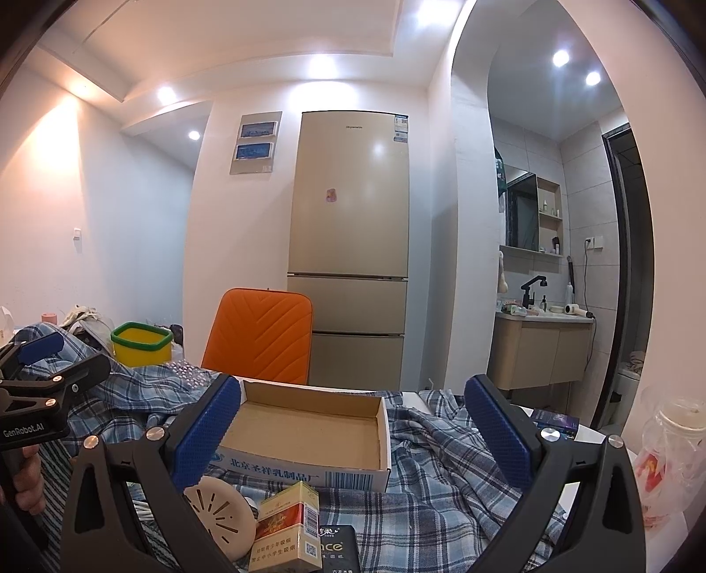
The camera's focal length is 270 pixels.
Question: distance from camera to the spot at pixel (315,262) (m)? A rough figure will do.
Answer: 1.1 metres.

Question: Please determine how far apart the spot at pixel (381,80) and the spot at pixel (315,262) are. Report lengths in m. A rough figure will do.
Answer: 1.6 metres.

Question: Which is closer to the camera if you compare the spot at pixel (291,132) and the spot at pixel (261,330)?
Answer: The spot at pixel (261,330).

